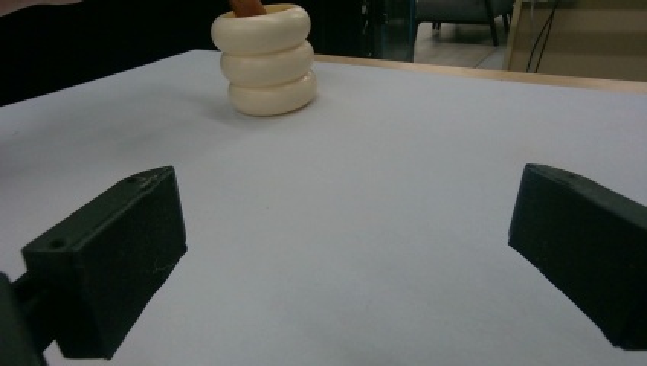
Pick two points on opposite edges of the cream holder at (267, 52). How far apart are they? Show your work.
Physical span: about 9.9 cm
Edge pixels: (221, 69), (312, 51)
Span in pixels = sqrt((312 - 221)^2 + (69 - 51)^2) = 93 px
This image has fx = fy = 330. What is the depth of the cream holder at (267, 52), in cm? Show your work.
Depth = focal length * physical span / span in pixels = 330 * 9.9 / 93 = 35.1 cm
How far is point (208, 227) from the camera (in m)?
0.22
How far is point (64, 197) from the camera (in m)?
0.27
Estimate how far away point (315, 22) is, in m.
1.42
